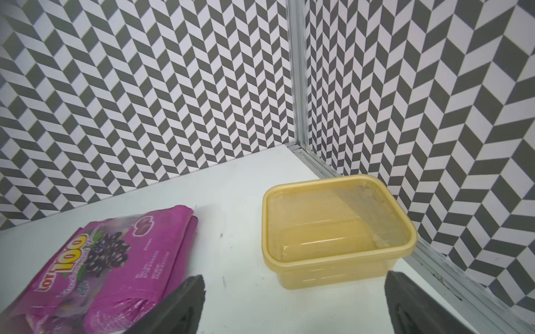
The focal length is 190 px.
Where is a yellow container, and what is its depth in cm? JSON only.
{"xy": [333, 219], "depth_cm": 30.5}
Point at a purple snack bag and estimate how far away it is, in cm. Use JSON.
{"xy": [101, 254], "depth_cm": 23.1}
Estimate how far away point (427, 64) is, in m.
0.24
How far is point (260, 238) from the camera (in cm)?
29.2
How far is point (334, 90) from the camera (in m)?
0.42
